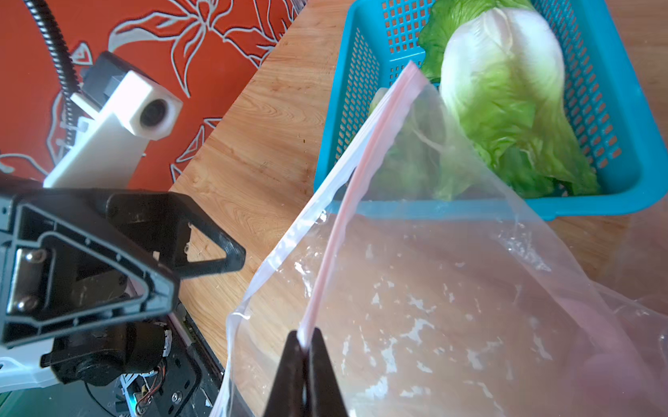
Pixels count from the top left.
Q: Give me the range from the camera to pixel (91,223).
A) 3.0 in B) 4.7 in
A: B) 4.7 in
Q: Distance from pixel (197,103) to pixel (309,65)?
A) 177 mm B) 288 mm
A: B) 288 mm
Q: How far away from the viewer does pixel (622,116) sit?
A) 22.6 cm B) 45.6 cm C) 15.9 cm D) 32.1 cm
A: A) 22.6 cm
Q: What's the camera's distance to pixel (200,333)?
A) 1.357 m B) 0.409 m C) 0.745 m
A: B) 0.409 m
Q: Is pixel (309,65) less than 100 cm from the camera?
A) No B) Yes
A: B) Yes
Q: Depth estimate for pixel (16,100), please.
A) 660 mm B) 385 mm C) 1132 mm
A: B) 385 mm
